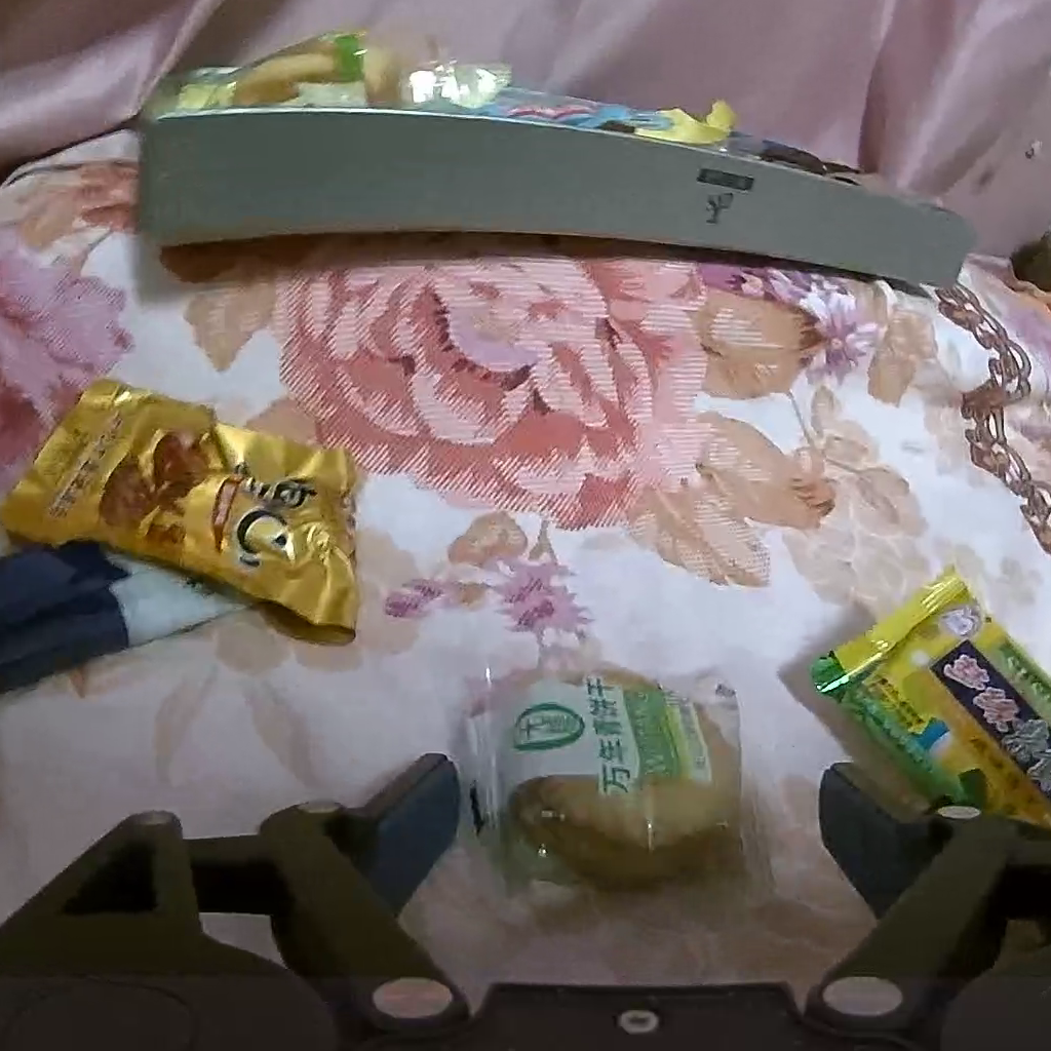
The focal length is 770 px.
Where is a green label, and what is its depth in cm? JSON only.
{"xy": [547, 726], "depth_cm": 14.7}
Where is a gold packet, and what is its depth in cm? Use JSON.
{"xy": [137, 471], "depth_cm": 16.7}
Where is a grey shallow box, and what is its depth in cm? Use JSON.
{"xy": [222, 174], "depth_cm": 14.9}
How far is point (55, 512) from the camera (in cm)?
15.0
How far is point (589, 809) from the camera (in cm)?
13.8
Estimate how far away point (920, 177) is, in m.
0.617
